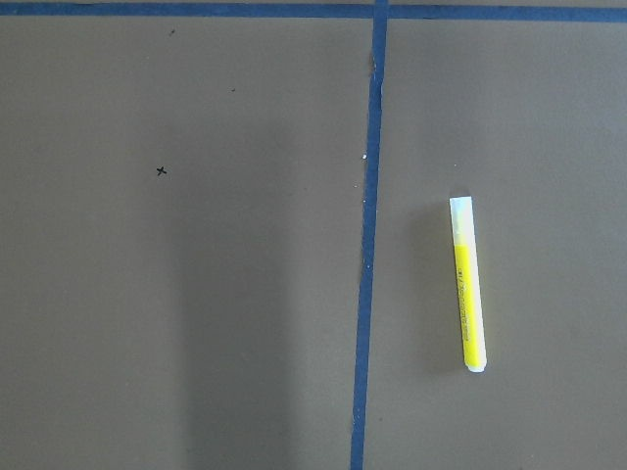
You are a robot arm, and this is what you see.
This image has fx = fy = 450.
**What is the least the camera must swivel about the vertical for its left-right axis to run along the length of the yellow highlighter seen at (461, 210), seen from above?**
84°.

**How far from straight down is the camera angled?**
6°.

